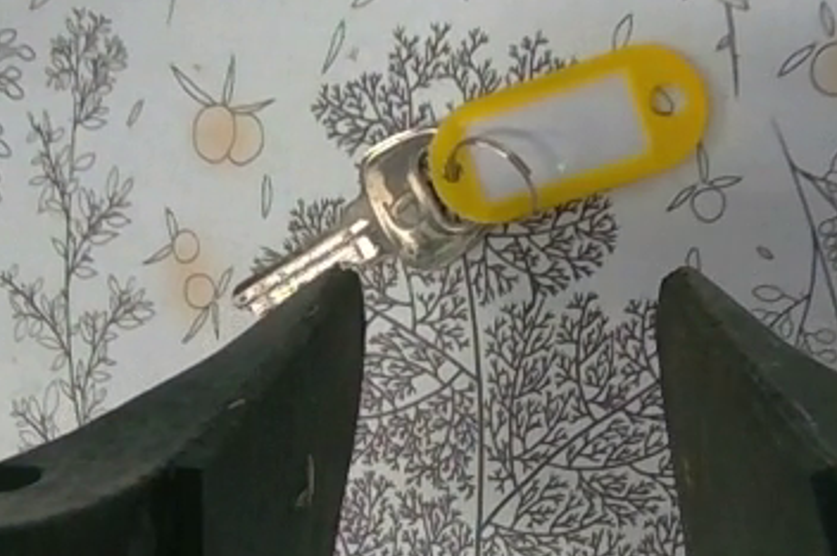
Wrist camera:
With fingers that open to 0.3 in, is the yellow tag at pixel (x=598, y=124) narrow enough for the gripper to close around it? True or false? False
Imagine someone sliding the yellow tag at pixel (x=598, y=124) over to the silver key at pixel (x=395, y=226). Right or left, in the image? Left
In the image, should the yellow tag at pixel (x=598, y=124) move up or down to reach the silver key at pixel (x=395, y=226)? Down
